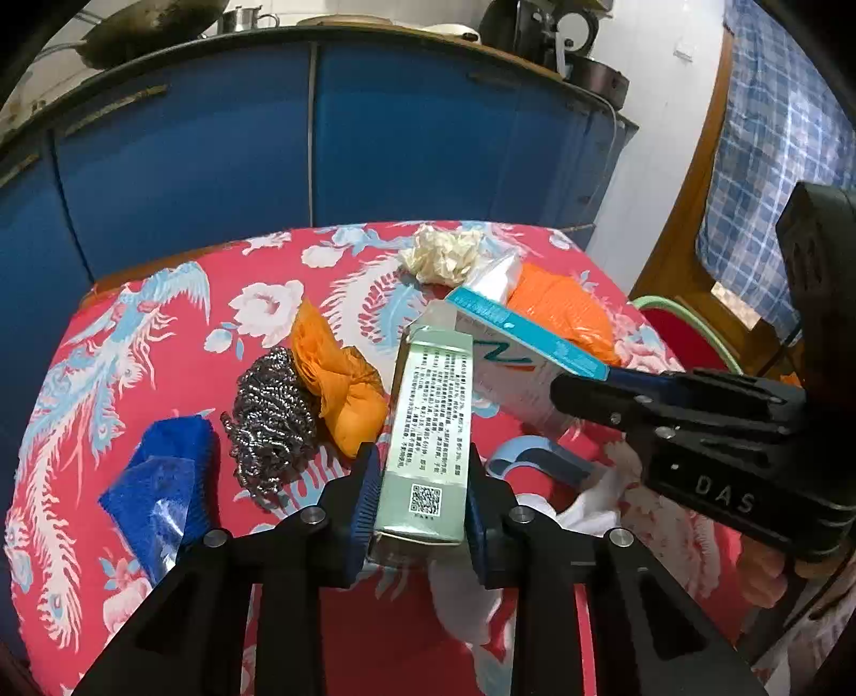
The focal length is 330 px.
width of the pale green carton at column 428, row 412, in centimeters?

2.5

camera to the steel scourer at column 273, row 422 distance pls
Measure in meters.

0.123

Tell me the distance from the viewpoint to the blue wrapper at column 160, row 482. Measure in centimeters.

9.9

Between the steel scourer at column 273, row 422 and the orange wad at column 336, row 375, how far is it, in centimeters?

3.3

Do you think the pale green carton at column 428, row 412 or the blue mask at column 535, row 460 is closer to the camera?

pale green carton

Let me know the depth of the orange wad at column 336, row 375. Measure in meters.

0.129

